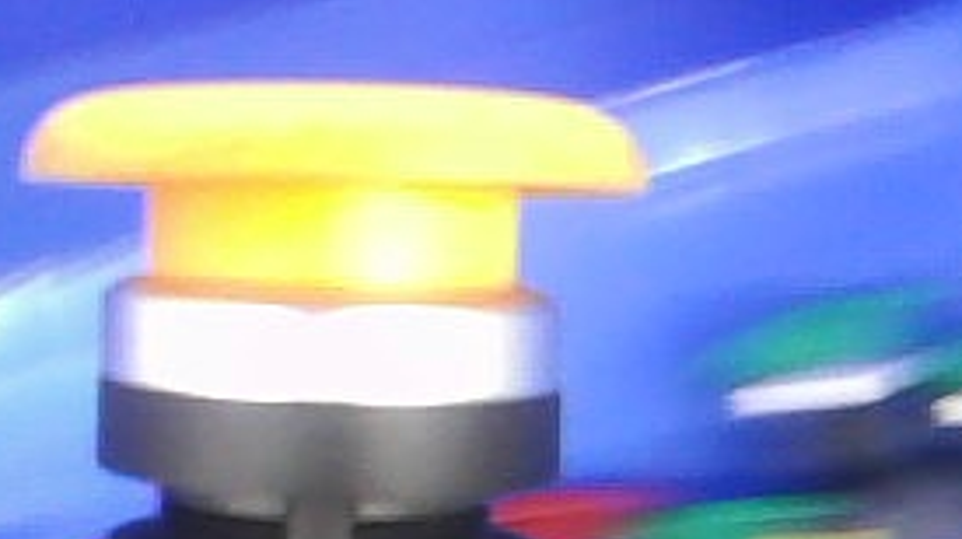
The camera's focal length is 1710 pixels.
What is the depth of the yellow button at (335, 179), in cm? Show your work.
Actual size ≈ 1.2 cm
Edge pixels: (335, 85), (335, 292)
Size in pixels = 292 - 85 = 207 px
Depth = focal length · actual size / size in pixels = 1710 · 1.2 / 207 = 9.9 cm
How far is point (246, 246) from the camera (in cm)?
10.0
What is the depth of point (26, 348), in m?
0.365
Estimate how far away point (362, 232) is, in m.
0.099
